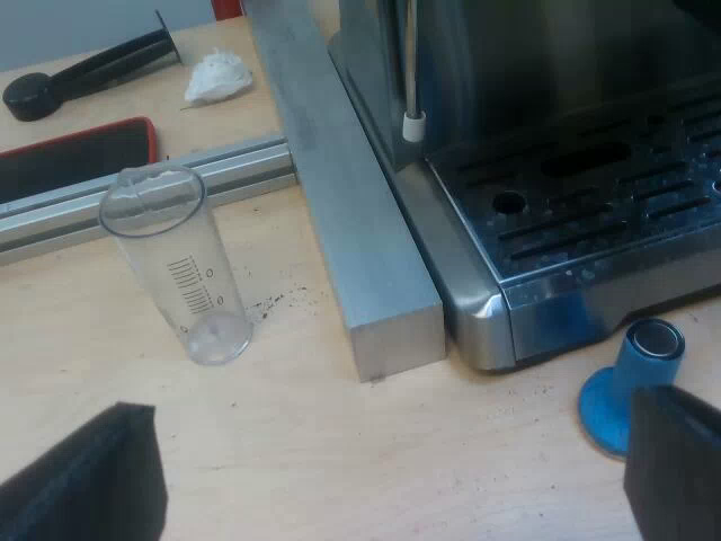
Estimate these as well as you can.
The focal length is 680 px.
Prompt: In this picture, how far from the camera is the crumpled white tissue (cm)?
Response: 58 centimeters

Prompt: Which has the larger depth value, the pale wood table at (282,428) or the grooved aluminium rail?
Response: the grooved aluminium rail

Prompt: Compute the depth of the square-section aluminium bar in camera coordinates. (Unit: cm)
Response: 40 centimeters

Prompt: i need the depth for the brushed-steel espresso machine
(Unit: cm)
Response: 35 centimeters

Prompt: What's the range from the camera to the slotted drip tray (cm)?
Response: 39 centimeters

